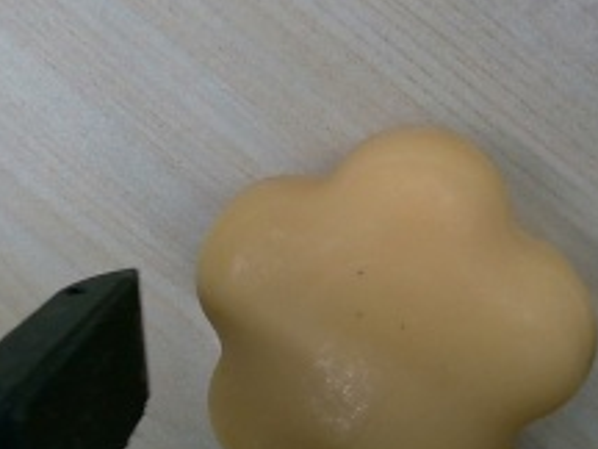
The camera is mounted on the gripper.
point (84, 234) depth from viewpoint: 13.6 cm.
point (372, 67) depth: 12.0 cm.
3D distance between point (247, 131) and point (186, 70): 1.7 cm.
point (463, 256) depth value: 9.3 cm.
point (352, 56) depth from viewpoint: 12.0 cm.
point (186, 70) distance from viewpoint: 12.6 cm.
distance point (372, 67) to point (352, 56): 0.4 cm.
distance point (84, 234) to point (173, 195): 2.3 cm.
